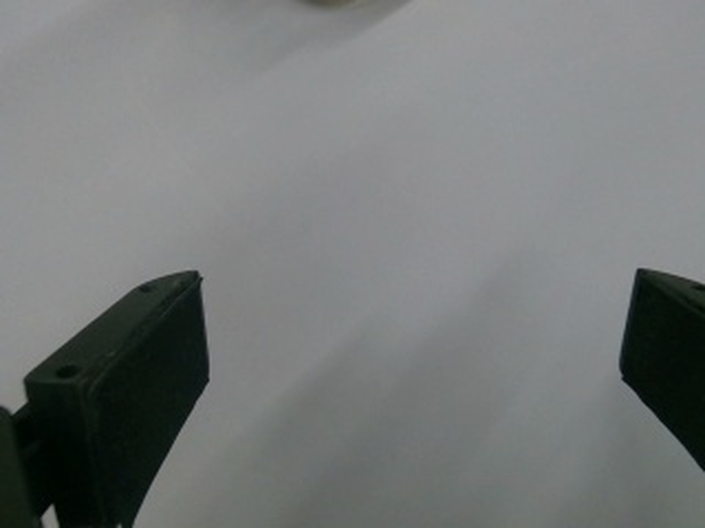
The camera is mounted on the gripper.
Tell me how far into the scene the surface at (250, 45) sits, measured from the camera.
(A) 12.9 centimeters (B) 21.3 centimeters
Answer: B
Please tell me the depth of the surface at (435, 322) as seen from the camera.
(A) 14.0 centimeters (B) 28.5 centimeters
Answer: A
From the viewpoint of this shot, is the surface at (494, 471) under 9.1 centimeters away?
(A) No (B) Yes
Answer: A
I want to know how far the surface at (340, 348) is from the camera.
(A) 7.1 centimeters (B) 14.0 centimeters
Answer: B
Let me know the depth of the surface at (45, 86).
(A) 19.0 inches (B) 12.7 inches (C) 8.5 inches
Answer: C
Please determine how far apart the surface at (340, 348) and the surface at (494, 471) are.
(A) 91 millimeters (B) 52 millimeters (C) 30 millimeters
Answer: B
